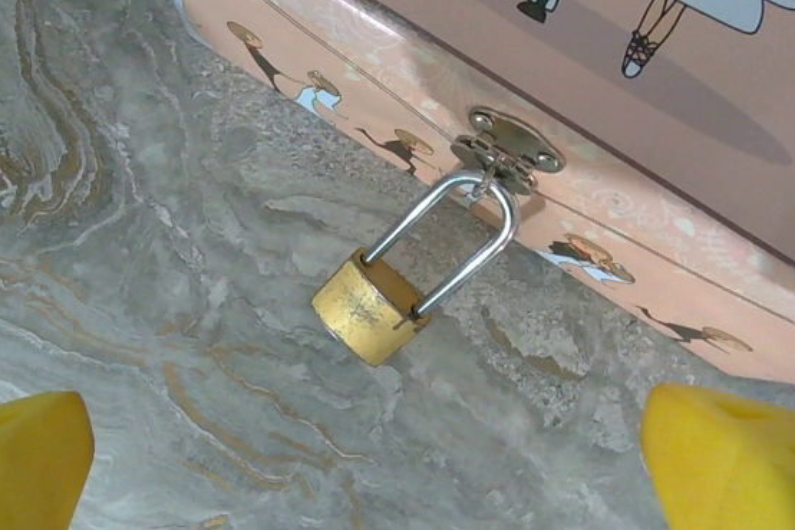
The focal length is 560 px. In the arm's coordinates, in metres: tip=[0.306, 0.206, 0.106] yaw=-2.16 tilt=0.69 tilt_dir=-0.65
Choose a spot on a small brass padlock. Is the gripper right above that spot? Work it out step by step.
Small brass padlock: pixel (368, 308)
Where the gripper would land: (354, 384)
Error right in the picture ~ 0.004 m
Error up in the picture ~ 0.023 m
Picture right, in the arm's axes = (cos(yaw), sin(yaw)) = (cos(-2.16), sin(-2.16)) = (-0.556, -0.831)
Picture up, in the arm's axes = (-sin(yaw), cos(yaw)) = (0.831, -0.556)
Move = error right * picture right + error up * picture up = 0.004 * (-0.556, -0.831) + 0.023 * (0.831, -0.556) = (0.017, -0.016) m
New position = tip + move = (0.306, 0.206) + (0.017, -0.016) = (0.323, 0.190) m
Length of the move = sqrt(0.017**2 + (-0.016)**2) = 0.023 m
Lined up (within 0.02 m)? 0.023 >= 0.02, so no
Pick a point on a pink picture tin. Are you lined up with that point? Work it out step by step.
Pink picture tin: pixel (502, 17)
Where the gripper would land: (354, 384)
Error right in the picture ~ 0.030 m
Error up in the picture ~ 0.076 m
Picture right, in the arm's axes = (cos(yaw), sin(yaw)) = (cos(-2.16), sin(-2.16)) = (-0.556, -0.831)
Picture up, in the arm's axes = (-sin(yaw), cos(yaw)) = (0.831, -0.556)
Move = error right * picture right + error up * picture up = 0.030 * (-0.556, -0.831) + 0.076 * (0.831, -0.556) = (0.046, -0.067) m
New position = tip + move = (0.306, 0.206) + (0.046, -0.067) = (0.352, 0.139) m
Length of the move = sqrt(0.046**2 + (-0.067)**2) = 0.081 m
Lined up (within 0.02 m)? 0.081 >= 0.02, so no
